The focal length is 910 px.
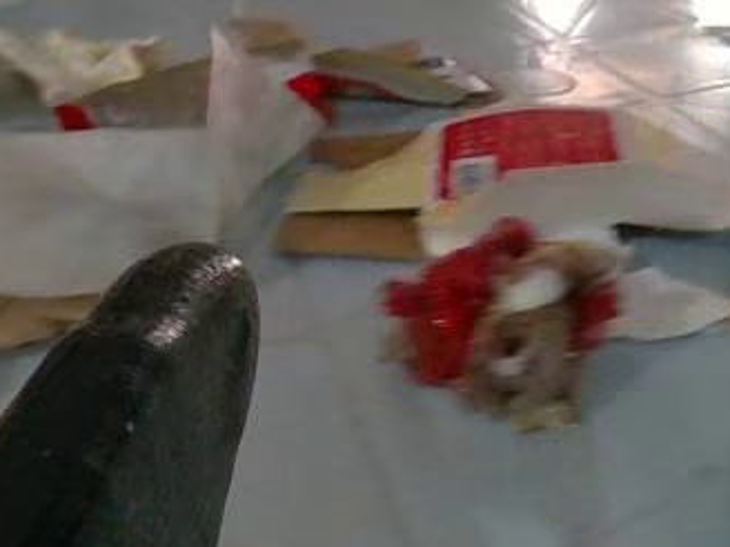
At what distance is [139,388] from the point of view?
0.073m

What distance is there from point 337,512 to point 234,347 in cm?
15.2

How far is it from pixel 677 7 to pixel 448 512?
0.566 m

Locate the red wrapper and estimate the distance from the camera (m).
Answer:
(508,312), 0.243 m

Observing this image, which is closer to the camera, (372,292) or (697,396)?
(697,396)

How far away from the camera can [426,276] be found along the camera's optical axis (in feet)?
0.845

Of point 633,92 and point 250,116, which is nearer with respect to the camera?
point 250,116

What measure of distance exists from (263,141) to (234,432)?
0.299 meters

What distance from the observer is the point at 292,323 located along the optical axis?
0.307 metres

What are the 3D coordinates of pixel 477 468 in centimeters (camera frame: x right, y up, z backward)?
(3.1, -5.3, -24.7)

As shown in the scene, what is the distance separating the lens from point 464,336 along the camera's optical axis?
248mm

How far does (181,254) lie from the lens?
9.8 centimetres

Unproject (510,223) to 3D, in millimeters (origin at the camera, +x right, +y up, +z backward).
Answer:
(42, 15, -259)

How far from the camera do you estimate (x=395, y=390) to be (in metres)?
0.275

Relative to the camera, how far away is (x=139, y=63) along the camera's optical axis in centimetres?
45.0

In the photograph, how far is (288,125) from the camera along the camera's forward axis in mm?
389

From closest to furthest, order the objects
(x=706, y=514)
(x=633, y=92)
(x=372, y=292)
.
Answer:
(x=706, y=514), (x=372, y=292), (x=633, y=92)

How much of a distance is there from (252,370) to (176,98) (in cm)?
32.8
